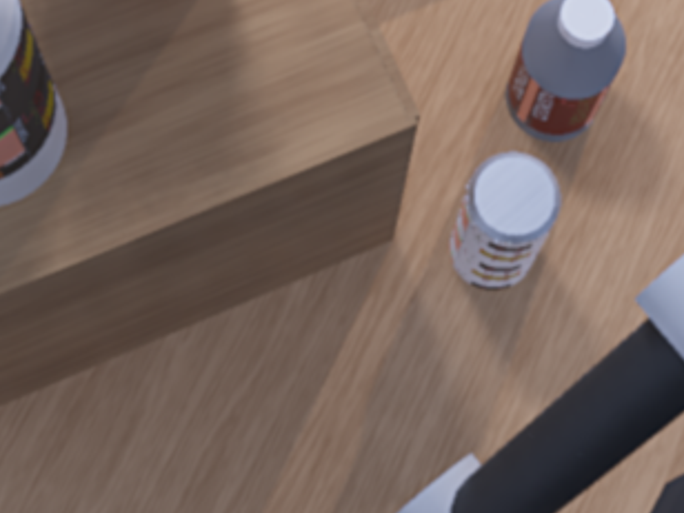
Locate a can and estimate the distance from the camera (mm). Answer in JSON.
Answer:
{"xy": [503, 220], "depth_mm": 1002}

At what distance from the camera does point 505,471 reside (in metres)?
0.837

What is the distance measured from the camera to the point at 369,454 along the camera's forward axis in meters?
1.106

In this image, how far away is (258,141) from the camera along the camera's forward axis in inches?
35.00

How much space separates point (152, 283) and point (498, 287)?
0.245 m

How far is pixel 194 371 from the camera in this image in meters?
1.115

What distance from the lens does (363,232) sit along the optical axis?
3.531 ft

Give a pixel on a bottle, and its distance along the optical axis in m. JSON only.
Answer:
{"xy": [565, 65], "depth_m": 1.038}

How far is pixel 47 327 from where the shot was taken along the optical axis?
0.971 m

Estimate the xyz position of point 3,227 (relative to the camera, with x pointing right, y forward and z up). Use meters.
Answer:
(-0.161, 0.877, 0.014)

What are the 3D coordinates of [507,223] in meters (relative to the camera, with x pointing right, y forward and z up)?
(0.092, 1.002, 0.018)

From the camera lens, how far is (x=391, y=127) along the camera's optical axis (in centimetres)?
89.2

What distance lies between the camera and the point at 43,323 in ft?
3.143
